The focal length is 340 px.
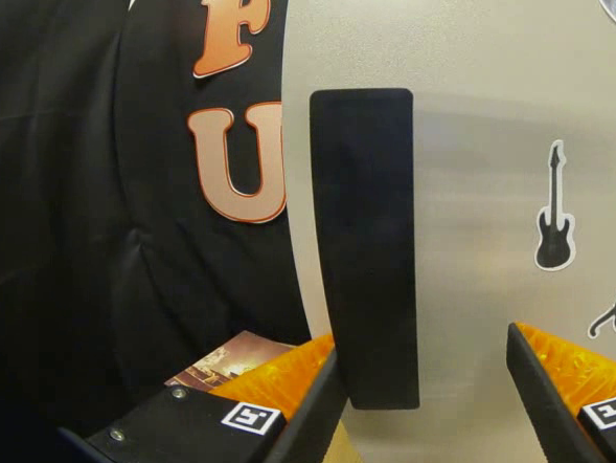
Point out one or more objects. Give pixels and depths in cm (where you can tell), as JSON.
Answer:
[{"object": "shoe cabinet door", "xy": [486, 62]}, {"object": "brownish printed sheet", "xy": [226, 362], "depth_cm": 59.7}, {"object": "handle", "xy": [364, 249]}, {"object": "guitar", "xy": [554, 212]}]

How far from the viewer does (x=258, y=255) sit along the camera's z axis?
77.7 cm

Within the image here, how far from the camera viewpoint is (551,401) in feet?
0.247

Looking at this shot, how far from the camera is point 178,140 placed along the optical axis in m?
0.794

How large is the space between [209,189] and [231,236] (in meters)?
0.132

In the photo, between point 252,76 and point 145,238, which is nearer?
point 252,76

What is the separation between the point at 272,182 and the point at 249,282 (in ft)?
0.915

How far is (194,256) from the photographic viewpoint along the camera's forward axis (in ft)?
2.887

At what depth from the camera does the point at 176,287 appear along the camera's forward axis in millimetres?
891

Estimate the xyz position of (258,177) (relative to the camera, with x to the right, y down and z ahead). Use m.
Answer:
(-0.107, -0.124, 0.714)

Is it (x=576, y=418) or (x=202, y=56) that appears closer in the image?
(x=576, y=418)

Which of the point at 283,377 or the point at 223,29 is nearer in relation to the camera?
the point at 283,377

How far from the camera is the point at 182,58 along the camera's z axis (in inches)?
29.31

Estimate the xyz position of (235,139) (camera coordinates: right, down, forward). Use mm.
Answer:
(-167, -216, 716)

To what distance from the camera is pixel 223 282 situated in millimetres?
847

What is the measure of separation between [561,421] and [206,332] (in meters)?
0.941

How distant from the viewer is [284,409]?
100 millimetres

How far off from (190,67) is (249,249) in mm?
521
